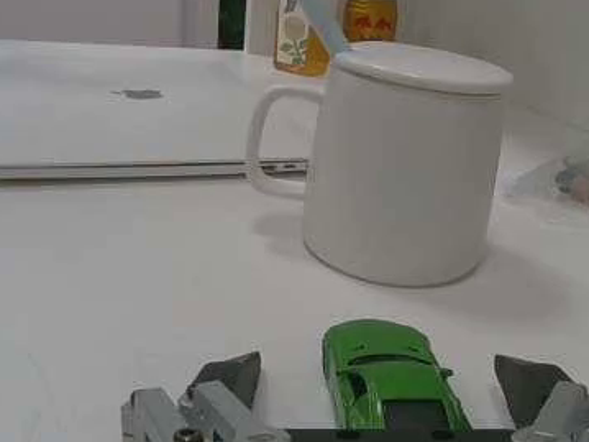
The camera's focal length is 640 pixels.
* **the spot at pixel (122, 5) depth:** 2.094 m
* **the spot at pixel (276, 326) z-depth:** 0.249 m
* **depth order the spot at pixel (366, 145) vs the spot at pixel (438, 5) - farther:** the spot at pixel (438, 5)
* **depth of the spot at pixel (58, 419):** 0.195 m
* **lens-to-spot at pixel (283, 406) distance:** 0.206 m
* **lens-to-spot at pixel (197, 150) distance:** 0.406 m
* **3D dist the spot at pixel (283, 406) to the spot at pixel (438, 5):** 0.735 m
